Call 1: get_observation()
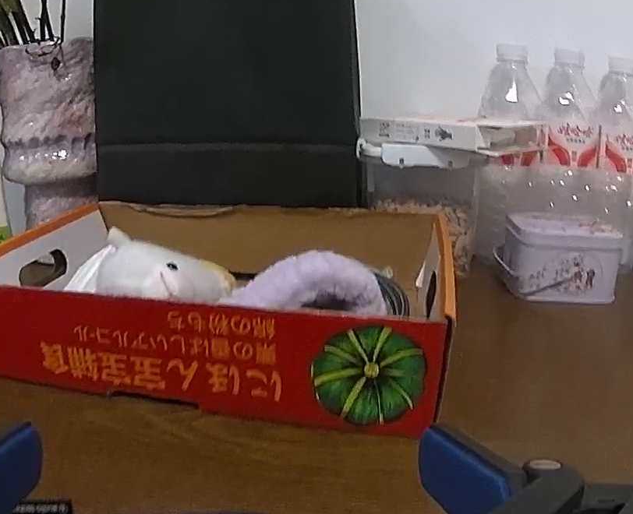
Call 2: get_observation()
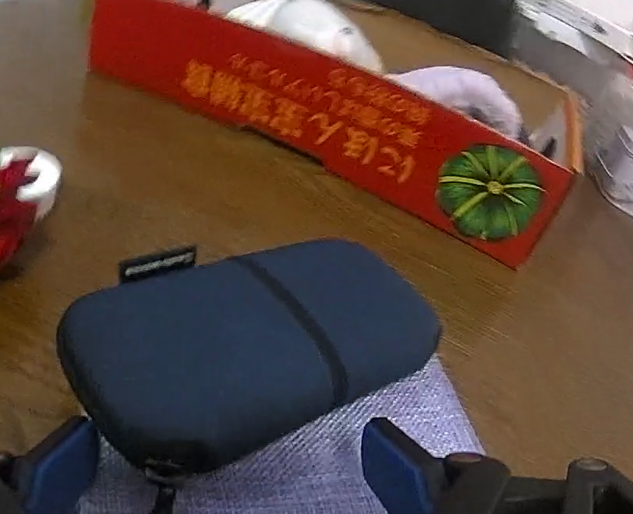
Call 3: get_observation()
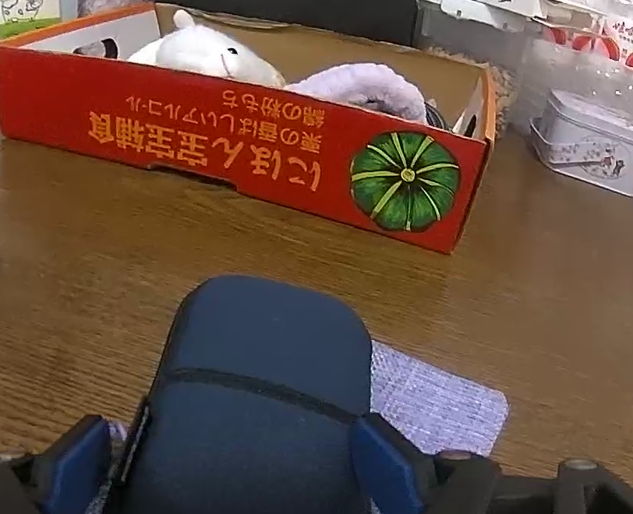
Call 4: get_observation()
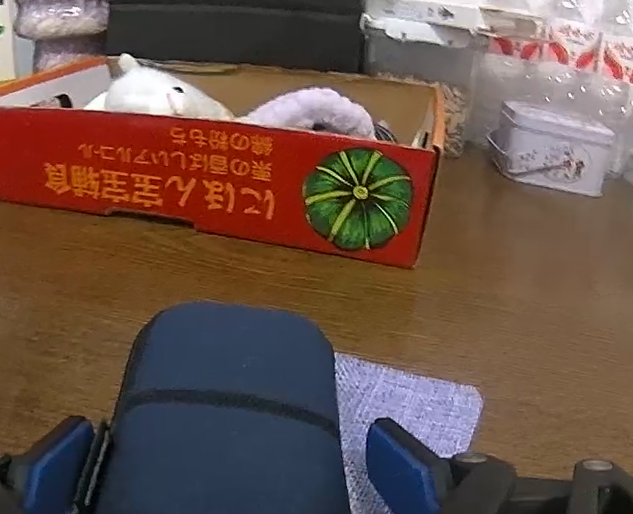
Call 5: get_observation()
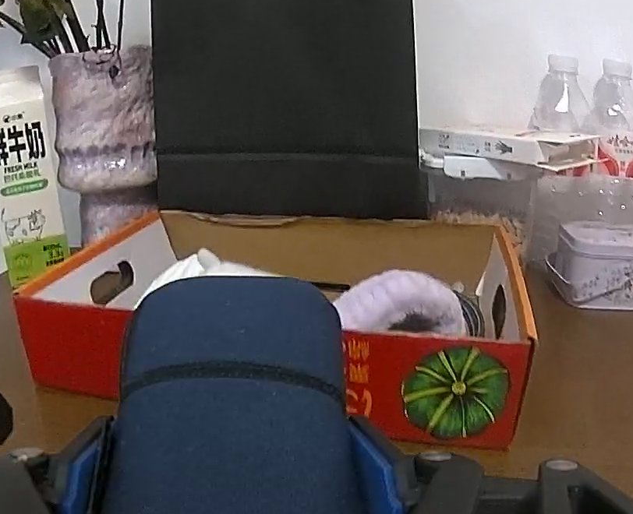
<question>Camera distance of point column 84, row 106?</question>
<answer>0.531m.</answer>
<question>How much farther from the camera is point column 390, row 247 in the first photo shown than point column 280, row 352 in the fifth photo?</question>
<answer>0.358m.</answer>
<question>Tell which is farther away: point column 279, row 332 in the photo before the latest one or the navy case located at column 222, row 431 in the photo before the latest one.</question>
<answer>Point column 279, row 332 in the photo before the latest one.</answer>
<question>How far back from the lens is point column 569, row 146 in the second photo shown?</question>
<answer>0.342m.</answer>
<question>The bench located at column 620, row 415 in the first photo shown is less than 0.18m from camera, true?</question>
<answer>No.</answer>
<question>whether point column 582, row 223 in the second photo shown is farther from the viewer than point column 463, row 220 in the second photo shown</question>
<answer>Yes.</answer>
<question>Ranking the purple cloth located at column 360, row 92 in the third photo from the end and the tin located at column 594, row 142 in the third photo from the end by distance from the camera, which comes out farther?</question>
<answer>The tin.</answer>
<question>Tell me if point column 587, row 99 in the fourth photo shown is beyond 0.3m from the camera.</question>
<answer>Yes.</answer>
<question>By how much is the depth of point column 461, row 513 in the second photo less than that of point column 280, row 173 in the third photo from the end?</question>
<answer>0.251m.</answer>
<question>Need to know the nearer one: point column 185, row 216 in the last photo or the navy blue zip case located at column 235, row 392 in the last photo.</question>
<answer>The navy blue zip case located at column 235, row 392 in the last photo.</answer>
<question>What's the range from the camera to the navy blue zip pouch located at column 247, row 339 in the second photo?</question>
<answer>0.161m.</answer>
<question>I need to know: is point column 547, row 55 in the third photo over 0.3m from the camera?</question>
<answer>Yes.</answer>
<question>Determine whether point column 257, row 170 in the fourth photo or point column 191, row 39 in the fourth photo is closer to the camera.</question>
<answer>Point column 257, row 170 in the fourth photo.</answer>
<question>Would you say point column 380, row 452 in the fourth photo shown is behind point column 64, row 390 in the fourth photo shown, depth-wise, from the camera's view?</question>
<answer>No.</answer>
